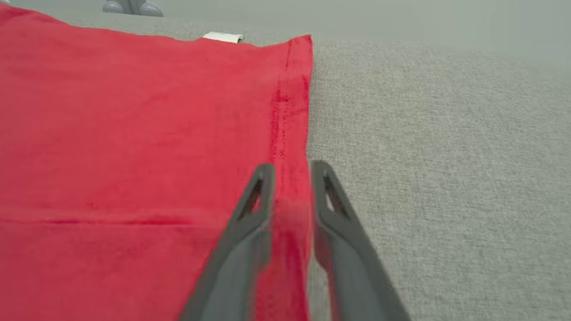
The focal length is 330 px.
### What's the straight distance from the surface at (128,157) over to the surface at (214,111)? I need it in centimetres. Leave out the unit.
5.0

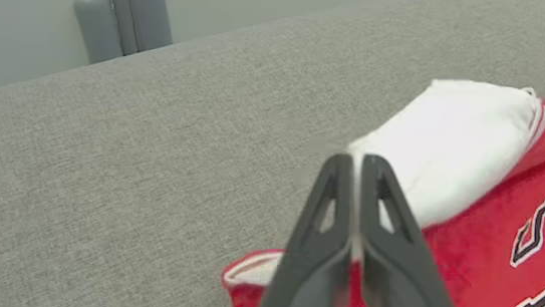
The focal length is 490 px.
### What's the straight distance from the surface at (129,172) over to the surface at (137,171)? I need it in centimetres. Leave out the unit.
0.4

